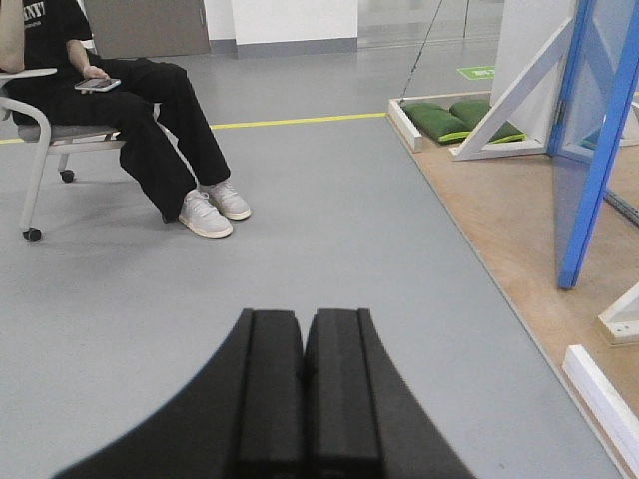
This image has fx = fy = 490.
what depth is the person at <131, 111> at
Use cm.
Approximately 157.3 cm
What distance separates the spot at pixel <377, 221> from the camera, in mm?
Approximately 1838 mm
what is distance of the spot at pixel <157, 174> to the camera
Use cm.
Approximately 169.2 cm
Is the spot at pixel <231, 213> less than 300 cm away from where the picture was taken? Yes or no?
Yes
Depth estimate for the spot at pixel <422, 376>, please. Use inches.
Approximately 48.0 in
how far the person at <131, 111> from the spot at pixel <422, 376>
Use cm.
Approximately 117.2 cm
